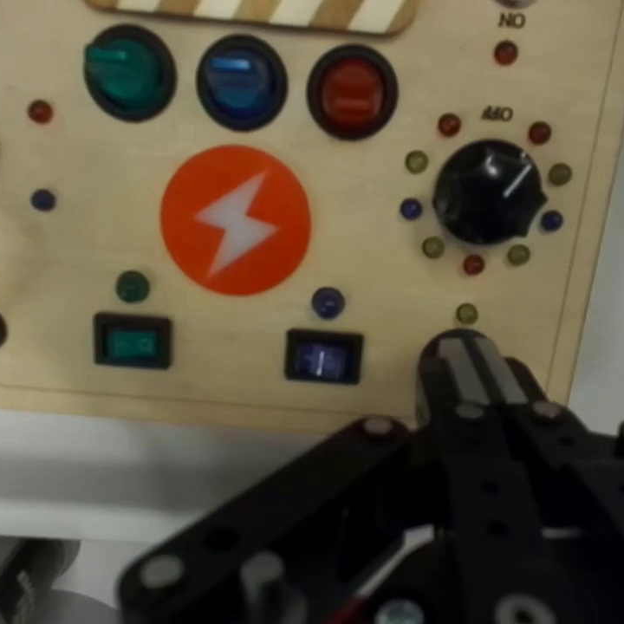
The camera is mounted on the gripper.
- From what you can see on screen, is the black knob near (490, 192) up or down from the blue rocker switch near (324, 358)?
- up
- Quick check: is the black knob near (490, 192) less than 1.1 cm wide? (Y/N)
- N
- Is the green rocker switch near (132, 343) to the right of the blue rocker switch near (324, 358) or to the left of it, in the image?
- left
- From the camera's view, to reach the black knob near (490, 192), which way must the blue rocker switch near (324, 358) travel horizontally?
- right
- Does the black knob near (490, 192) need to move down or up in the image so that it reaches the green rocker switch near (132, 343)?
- down
